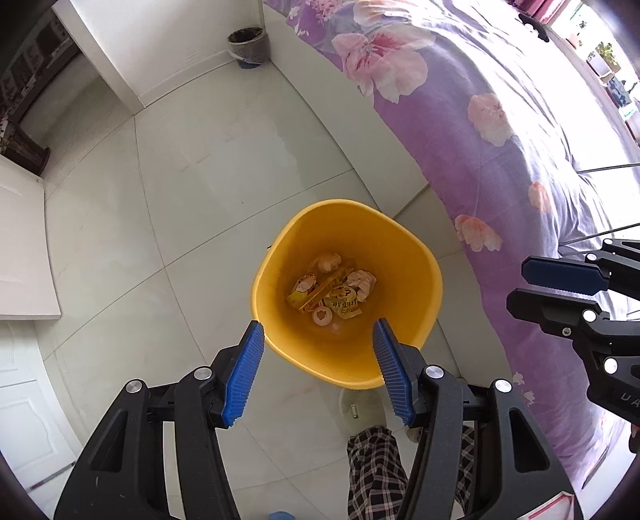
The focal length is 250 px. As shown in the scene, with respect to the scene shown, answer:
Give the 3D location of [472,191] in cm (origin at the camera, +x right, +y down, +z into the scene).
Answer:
(20.1, -9.5, 26.8)

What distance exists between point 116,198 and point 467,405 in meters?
1.064

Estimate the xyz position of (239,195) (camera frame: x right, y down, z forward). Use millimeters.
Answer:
(-241, -206, 693)

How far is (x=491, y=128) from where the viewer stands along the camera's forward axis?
22.2 centimetres

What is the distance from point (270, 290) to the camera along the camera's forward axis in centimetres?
35.6

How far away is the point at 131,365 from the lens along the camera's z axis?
1.958 ft

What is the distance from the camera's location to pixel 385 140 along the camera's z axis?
19.02 inches

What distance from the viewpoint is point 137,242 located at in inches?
25.83

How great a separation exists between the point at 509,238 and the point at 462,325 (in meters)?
0.375

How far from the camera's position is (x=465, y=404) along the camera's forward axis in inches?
2.41

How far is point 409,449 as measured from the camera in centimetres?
60.0

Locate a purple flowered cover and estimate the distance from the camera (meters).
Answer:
(500,140), 0.220 meters

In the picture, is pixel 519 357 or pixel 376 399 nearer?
pixel 519 357

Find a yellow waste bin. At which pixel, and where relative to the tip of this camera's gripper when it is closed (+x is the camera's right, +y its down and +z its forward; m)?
[404, 316], offset (0.128, 0.045, 0.219)

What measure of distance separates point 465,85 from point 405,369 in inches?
14.12

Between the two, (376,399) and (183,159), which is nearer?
(376,399)

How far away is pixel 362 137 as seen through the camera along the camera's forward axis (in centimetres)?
56.5

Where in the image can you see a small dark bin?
(248,42)

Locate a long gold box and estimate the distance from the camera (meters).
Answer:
(326, 284), 0.477 meters

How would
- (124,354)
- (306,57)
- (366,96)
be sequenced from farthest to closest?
(124,354), (306,57), (366,96)

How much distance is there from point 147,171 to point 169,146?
126 mm

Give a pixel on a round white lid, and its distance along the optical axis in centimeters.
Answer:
(322, 317), 49.0 centimeters
